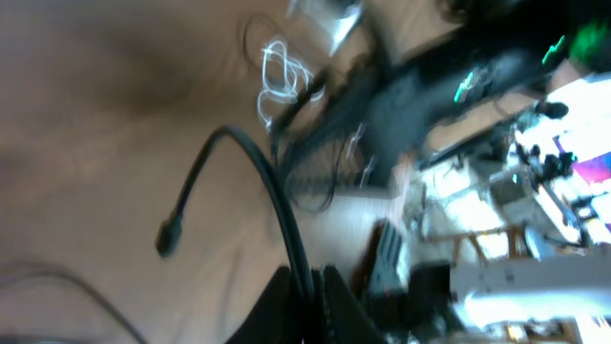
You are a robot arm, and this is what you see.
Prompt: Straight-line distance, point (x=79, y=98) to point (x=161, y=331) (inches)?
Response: Roughly 10.5 in

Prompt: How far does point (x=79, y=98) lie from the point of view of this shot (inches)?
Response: Roughly 13.5 in

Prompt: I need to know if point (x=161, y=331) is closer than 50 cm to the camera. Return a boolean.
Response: True

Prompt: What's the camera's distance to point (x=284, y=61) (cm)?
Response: Roughly 66.6 cm

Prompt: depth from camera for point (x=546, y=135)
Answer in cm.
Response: Roughly 246.2 cm

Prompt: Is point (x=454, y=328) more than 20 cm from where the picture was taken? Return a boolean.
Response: True

